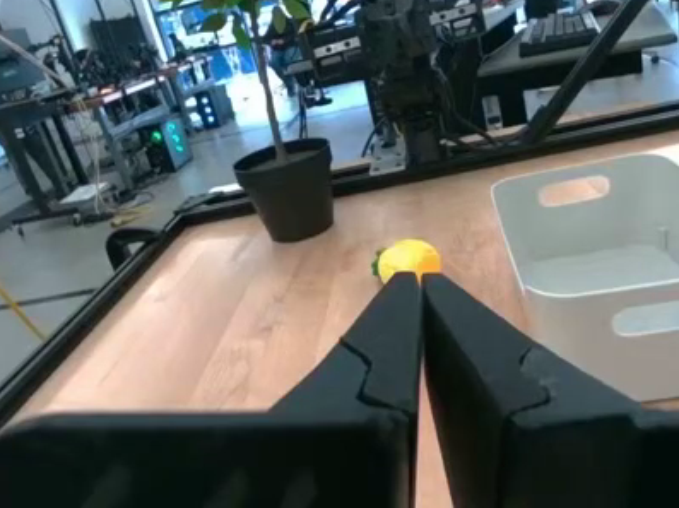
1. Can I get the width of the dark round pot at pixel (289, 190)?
95 mm
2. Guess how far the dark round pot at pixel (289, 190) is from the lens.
629 mm
